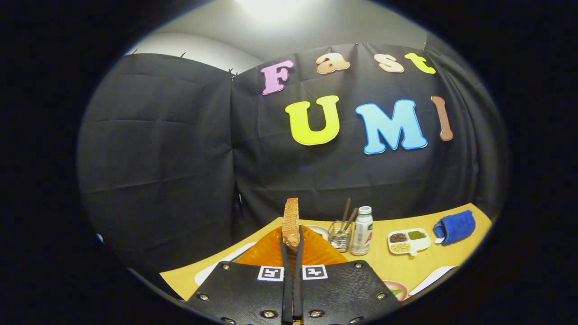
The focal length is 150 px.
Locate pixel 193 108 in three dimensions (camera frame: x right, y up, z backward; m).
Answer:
(-0.617, 0.430, -0.693)

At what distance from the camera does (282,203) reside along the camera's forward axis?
0.836 metres

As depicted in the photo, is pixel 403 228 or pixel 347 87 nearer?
pixel 403 228

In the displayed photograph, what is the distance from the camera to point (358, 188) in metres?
0.666

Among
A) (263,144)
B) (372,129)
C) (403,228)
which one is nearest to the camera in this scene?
(403,228)

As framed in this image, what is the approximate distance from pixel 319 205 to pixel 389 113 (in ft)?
2.169

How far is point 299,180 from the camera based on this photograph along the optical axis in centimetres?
79.1

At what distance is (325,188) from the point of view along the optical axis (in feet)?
2.408

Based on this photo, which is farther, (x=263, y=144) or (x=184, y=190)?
(x=263, y=144)

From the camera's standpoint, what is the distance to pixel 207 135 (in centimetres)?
80.2

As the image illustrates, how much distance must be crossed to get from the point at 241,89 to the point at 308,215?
45.40 inches

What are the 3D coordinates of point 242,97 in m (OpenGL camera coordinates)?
(-0.390, 0.619, -0.963)

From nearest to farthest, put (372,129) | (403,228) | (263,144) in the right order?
(403,228), (372,129), (263,144)

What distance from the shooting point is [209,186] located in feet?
2.580

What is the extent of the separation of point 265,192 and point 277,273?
0.843 m

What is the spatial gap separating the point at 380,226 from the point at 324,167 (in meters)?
0.423

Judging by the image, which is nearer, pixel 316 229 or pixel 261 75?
pixel 316 229

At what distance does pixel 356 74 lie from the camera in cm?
63.2

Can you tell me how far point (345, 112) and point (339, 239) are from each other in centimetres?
66.2

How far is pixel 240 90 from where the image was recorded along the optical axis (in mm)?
973

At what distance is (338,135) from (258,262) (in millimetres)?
723

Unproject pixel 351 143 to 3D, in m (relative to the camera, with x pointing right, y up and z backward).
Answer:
(0.285, 0.141, -0.677)

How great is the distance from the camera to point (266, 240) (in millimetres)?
108
